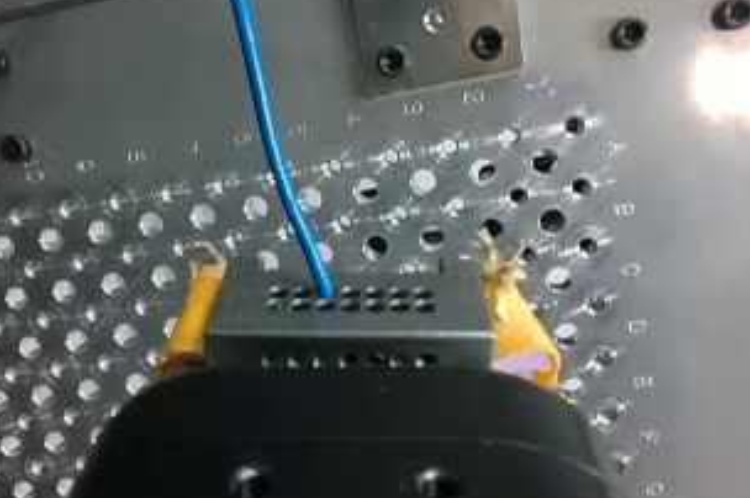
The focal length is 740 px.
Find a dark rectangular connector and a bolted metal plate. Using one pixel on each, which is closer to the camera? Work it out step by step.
Dark rectangular connector: at (346, 324), depth ≈ 10.6 cm
Bolted metal plate: at (428, 6), depth ≈ 23.5 cm
Depths: 10.6 < 23.5
Closer: dark rectangular connector
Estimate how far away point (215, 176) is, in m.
0.262
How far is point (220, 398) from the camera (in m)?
0.084
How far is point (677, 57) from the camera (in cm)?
23.0
